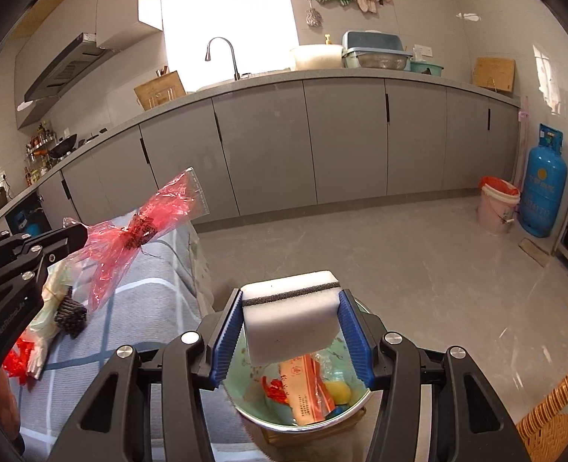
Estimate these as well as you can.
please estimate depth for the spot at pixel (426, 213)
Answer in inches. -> 44.5 inches
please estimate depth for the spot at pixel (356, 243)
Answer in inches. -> 40.6 inches
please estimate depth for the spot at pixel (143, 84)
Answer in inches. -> 44.5 inches
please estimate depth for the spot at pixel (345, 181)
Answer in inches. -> 45.8 inches
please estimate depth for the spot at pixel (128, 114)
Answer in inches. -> 52.8 inches
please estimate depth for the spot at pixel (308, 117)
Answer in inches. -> 38.6 inches
